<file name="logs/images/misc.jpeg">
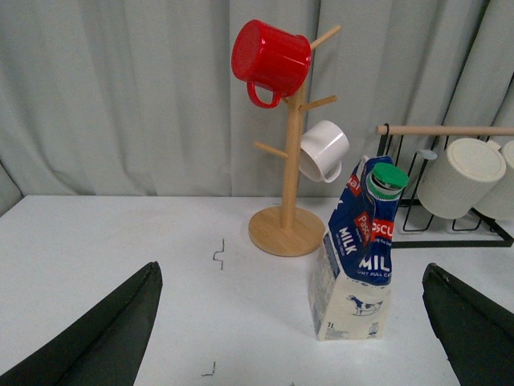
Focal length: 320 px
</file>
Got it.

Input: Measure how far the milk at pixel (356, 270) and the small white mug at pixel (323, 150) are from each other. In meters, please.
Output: approx 0.214 metres
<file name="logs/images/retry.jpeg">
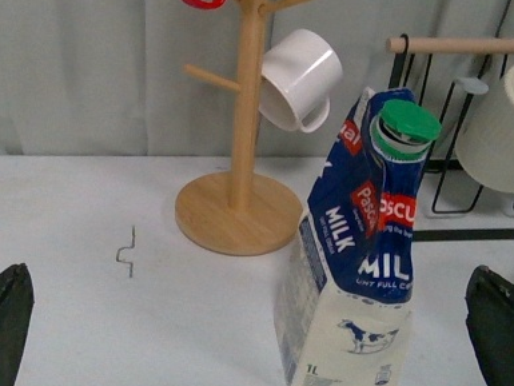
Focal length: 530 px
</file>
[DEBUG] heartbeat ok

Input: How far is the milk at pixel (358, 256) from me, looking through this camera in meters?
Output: It's about 0.313 metres away.
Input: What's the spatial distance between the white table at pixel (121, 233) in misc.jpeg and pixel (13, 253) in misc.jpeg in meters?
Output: I'd say 0.158 metres.
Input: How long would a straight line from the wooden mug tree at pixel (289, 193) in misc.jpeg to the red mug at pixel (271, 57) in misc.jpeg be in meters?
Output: Best guess: 0.204 metres.
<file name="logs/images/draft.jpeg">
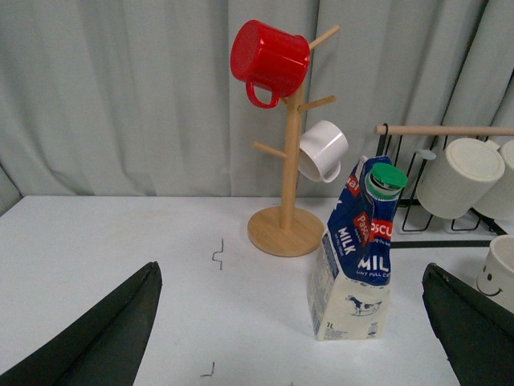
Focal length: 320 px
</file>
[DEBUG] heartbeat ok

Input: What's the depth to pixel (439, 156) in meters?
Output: Estimated at 0.445 metres.
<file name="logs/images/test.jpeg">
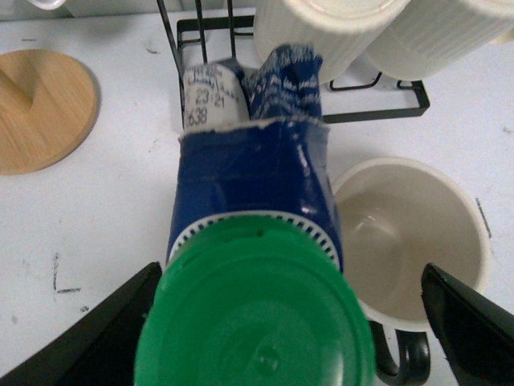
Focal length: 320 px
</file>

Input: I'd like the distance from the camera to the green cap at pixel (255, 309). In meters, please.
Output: 0.055 metres.
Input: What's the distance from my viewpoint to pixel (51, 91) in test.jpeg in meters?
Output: Estimated at 0.279 metres.
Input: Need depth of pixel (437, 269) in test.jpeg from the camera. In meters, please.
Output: About 0.093 metres from the camera.
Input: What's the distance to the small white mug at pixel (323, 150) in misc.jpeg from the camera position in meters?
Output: I'd estimate 0.460 metres.
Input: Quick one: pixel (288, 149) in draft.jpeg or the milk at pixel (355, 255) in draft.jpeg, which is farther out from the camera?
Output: I'd go with pixel (288, 149) in draft.jpeg.
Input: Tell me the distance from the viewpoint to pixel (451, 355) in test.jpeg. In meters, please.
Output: That's 0.085 metres.
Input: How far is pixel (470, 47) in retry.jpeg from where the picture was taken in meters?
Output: About 0.491 metres.
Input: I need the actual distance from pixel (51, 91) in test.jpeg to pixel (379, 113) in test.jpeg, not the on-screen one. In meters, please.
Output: approx 0.294 metres
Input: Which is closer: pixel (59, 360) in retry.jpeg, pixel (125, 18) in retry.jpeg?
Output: I'd say pixel (59, 360) in retry.jpeg.
